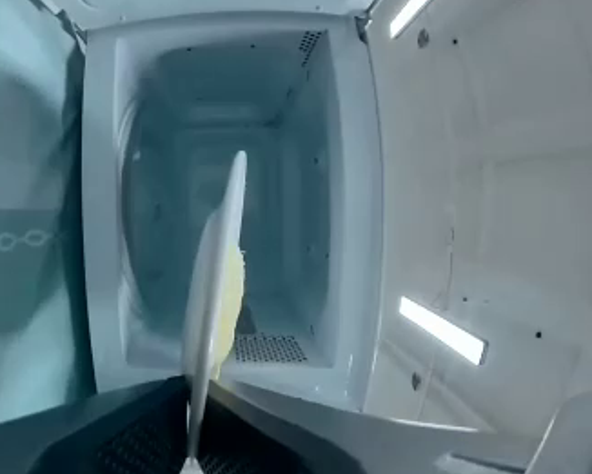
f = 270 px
From the lens, the surface at x=75, y=380 is about 16.8 cm away.
From the lens, the surface at x=117, y=49 is about 16.3 cm away.
Looking through the camera, the surface at x=371, y=115 is about 21.7 cm away.
The real-world distance between the surface at x=68, y=356 and the surface at x=75, y=380 is approximately 2.8 cm.
The straight-line distance between the surface at x=9, y=117 and the surface at x=371, y=115 is 25.7 cm.
From the surface at x=360, y=13 to the surface at x=117, y=49 it is 19.9 cm.
The camera sees the surface at x=9, y=117 at a depth of 9.7 cm.
